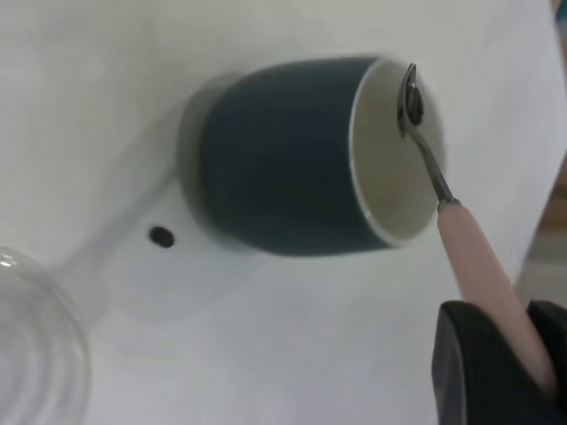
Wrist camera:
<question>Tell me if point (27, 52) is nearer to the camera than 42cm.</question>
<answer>yep</answer>
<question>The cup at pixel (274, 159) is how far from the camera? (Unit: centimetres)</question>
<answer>23.3</answer>
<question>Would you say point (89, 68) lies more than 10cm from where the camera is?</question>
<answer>yep</answer>
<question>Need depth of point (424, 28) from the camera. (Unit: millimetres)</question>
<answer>455</answer>
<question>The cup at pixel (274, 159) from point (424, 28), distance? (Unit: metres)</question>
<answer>0.285</answer>
